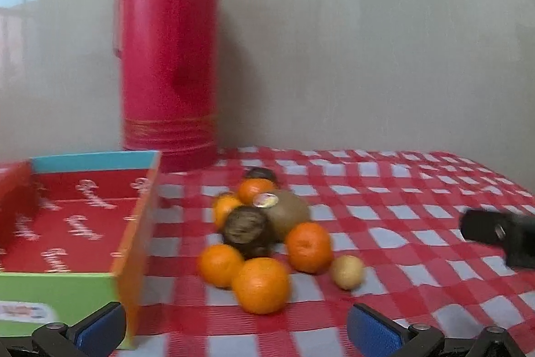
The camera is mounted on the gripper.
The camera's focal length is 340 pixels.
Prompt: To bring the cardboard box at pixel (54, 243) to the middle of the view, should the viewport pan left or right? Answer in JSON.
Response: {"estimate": "left"}

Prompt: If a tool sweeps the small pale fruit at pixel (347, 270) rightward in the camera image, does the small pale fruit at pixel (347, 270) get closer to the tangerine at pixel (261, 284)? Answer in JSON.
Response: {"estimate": "no"}

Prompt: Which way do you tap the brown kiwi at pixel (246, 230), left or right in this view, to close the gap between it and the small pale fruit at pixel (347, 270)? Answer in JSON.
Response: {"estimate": "right"}

